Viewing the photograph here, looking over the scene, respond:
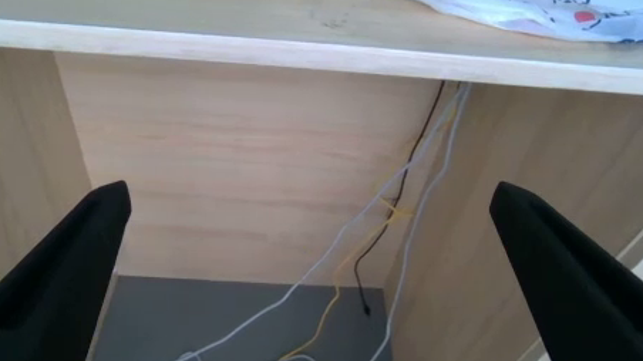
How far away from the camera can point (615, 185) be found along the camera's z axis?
1.803 ft

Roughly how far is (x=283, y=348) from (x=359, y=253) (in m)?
0.309

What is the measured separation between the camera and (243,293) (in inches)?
50.12

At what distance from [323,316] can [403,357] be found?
23.5 centimetres

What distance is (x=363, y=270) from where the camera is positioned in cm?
126.8

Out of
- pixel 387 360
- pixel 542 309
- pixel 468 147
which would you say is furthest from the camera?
pixel 387 360

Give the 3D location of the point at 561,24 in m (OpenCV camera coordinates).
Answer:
(0.175, -0.113, 0.376)

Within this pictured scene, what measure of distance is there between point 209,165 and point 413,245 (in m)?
0.496

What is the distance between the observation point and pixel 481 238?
81.9 cm

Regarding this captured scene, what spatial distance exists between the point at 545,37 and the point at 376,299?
1.019 metres

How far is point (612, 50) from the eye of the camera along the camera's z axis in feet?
1.232

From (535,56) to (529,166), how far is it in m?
0.388

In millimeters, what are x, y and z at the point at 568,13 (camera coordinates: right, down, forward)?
(178, -120, 372)

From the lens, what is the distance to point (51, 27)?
10.74 inches

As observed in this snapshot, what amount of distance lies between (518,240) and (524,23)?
305mm

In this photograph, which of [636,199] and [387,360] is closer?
[636,199]

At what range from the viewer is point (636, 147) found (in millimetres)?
528

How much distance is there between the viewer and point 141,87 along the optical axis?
89.2cm

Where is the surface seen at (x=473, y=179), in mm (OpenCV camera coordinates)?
(265, 2, 865)

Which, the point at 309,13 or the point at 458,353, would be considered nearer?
the point at 309,13

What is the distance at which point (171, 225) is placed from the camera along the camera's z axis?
1.140 meters

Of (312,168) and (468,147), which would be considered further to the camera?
(312,168)

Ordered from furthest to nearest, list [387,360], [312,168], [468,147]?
1. [387,360]
2. [312,168]
3. [468,147]
